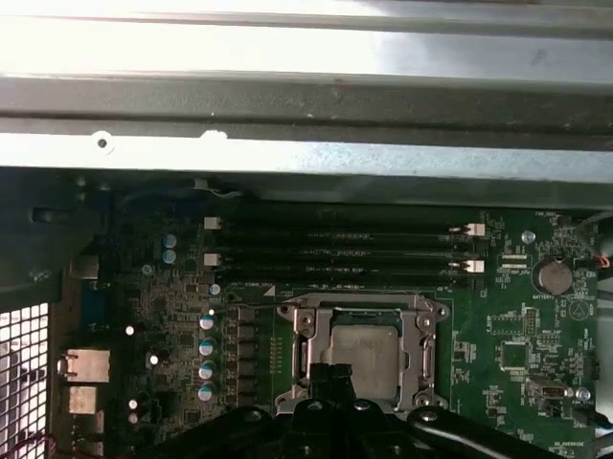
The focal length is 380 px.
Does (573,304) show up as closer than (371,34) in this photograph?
Yes

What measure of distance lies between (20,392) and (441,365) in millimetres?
218

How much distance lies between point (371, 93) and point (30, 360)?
0.636 ft

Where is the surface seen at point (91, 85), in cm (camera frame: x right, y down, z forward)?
(-4.3, -3.0, 7.7)

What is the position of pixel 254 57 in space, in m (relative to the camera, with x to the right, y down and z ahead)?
(-0.033, -0.118, 0.253)

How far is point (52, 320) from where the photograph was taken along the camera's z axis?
18.9cm

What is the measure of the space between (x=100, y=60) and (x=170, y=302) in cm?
16.8

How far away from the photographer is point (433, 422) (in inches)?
4.10

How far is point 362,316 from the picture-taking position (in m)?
0.22

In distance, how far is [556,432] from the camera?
0.23 meters

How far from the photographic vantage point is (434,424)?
0.339 ft

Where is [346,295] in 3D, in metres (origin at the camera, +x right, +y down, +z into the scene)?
(0.025, 0.036, 0.225)

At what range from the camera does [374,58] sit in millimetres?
253

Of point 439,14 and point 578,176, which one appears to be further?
point 439,14

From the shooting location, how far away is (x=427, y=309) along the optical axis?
224mm

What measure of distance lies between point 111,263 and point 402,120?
201mm

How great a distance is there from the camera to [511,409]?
227 millimetres

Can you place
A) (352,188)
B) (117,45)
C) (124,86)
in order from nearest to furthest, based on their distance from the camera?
(124,86) < (352,188) < (117,45)

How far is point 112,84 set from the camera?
7.7 cm

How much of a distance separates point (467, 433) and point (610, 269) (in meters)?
0.20

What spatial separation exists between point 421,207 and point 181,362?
17.0cm

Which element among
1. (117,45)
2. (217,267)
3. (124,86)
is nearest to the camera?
(124,86)

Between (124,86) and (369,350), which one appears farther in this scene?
(369,350)
